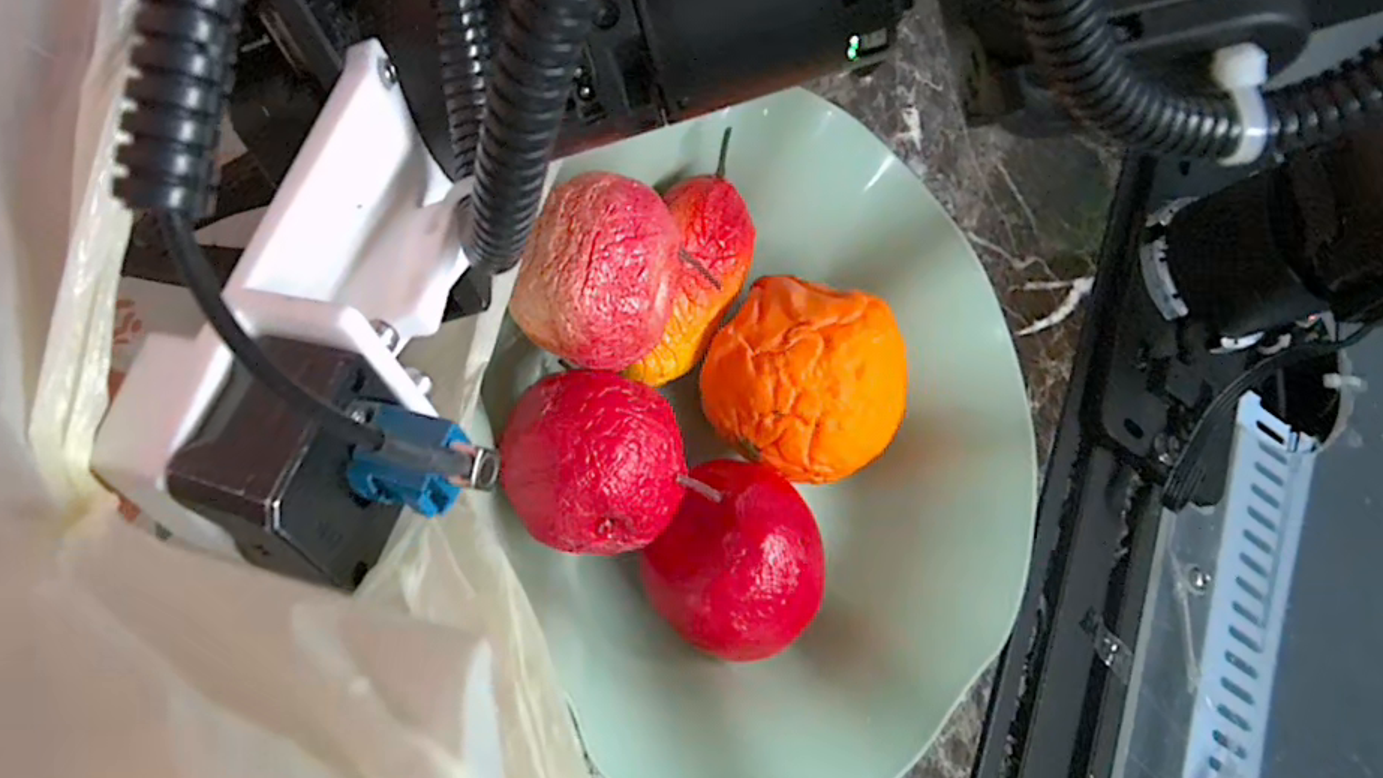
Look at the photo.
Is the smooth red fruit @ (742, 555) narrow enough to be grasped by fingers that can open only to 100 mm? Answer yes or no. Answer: Yes
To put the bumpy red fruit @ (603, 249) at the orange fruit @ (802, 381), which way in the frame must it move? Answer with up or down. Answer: down
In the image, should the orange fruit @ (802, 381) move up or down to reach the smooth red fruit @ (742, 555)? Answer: down
